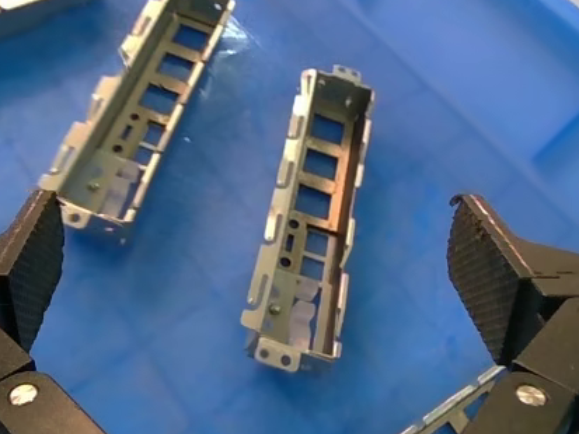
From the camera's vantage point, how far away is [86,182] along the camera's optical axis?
0.22 m

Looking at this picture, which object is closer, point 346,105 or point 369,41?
point 346,105

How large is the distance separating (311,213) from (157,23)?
0.352ft

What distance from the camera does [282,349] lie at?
195 millimetres

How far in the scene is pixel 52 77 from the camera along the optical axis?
25.2cm

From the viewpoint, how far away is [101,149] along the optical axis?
0.23 meters

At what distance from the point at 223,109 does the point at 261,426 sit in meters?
0.14

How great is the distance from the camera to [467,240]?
14.9cm

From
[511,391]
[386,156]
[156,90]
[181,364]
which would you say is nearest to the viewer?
[511,391]

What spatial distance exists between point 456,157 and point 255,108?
0.10 metres

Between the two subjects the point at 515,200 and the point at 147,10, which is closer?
the point at 147,10

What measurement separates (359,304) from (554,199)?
0.13 m

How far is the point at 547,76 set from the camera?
11.28 inches

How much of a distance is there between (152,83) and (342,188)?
9.3 centimetres

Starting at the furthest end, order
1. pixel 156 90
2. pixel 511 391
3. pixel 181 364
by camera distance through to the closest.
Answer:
1. pixel 156 90
2. pixel 181 364
3. pixel 511 391

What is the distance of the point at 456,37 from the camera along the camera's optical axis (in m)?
0.31

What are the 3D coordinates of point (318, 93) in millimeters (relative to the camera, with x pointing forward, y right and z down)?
(272, 12, -55)

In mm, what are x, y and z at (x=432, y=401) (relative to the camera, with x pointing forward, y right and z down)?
(236, 51, 67)

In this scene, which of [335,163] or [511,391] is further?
[335,163]

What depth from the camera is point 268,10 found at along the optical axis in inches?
12.68

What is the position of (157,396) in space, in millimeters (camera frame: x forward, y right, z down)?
(199, -43, 58)

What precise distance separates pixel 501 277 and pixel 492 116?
0.665ft

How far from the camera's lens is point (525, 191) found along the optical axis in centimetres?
31.1
